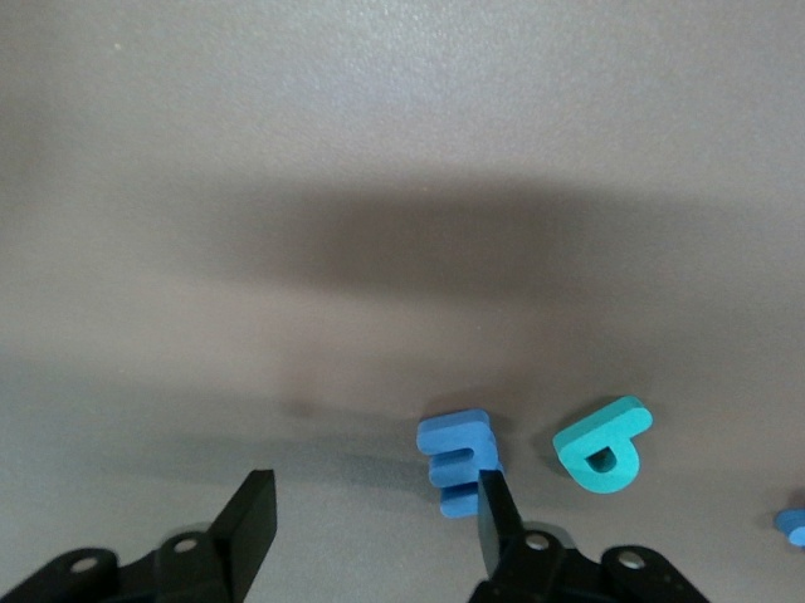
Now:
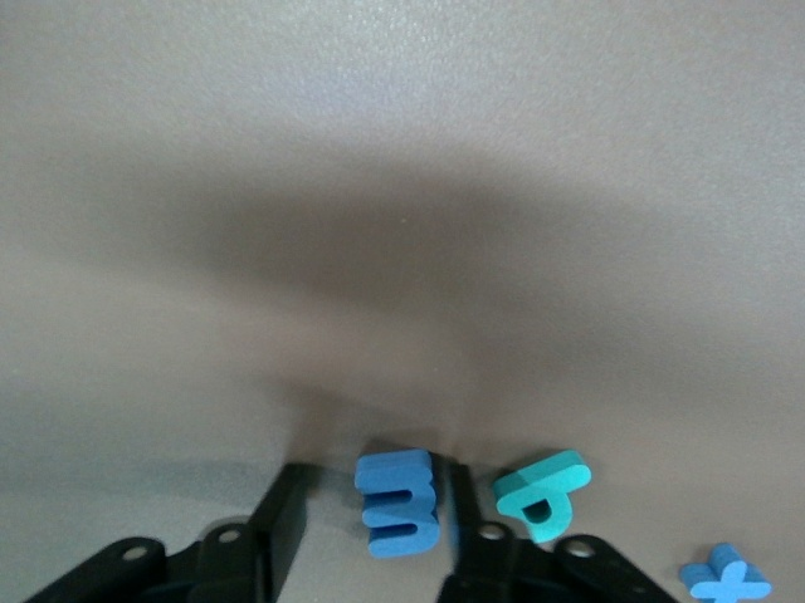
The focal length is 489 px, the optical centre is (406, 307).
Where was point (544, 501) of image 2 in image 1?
[606, 449]
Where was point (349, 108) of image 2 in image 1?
[362, 93]
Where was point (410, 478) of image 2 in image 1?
[470, 436]
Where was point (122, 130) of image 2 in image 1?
[178, 147]
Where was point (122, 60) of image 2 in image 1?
[171, 88]
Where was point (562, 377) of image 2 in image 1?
[608, 321]
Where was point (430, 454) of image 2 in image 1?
[488, 412]
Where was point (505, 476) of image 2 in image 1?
[564, 428]
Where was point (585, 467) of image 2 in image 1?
[645, 411]
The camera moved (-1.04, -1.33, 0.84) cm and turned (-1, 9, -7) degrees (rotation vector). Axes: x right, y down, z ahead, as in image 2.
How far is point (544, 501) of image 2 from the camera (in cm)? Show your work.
Match in image 1: (606, 449)
Lens distortion: small
Corrected for the turn = (606, 449) rotated by (1, -9, 7) degrees = (504, 451)
Disparity in y = 451 - 501 = -50 px
Pixels from centre = 451 - 307 = 144 px
Depth = (focal length × move down - pixels from centre × move ahead) / disparity = (489 × (-1.33) - 144 × 0.84) / (-50) = (-650.37 - 120.96) / (-50) = -771.33 / (-50) = 15.4 cm
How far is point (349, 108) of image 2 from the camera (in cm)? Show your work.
Match in image 1: (362, 93)
Lens distortion: small
Corrected for the turn = (362, 93) rotated by (1, -9, 7) degrees = (310, 69)
Disparity in x = 310 - 349 = -39 px
Pixels from centre = 310 - 406 = -96 px
Depth = (focal length × move right - pixels from centre × move ahead) / disparity = (489 × (-1.04) - (-96) × 0.84) / (-39) = (-508.56 - (-80.64)) / (-39) = -427.92 / (-39) = 11.0 cm
